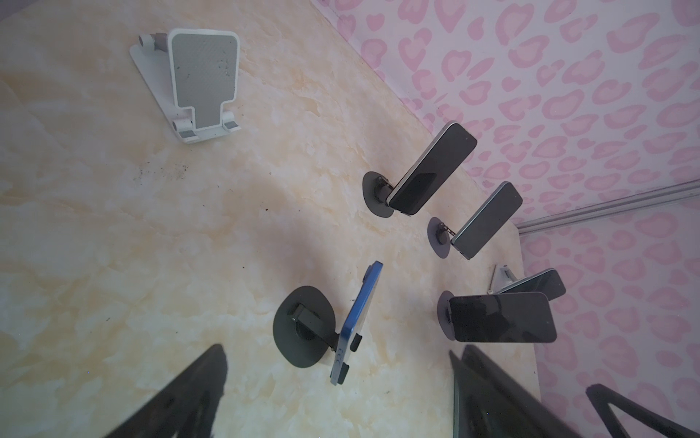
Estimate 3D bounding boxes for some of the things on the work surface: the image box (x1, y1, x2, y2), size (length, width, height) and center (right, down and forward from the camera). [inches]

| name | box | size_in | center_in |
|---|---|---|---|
| white phone stand | [129, 29, 241, 143] | [4.7, 2.4, 3.8] | [-6.5, -5.8, 9.5] |

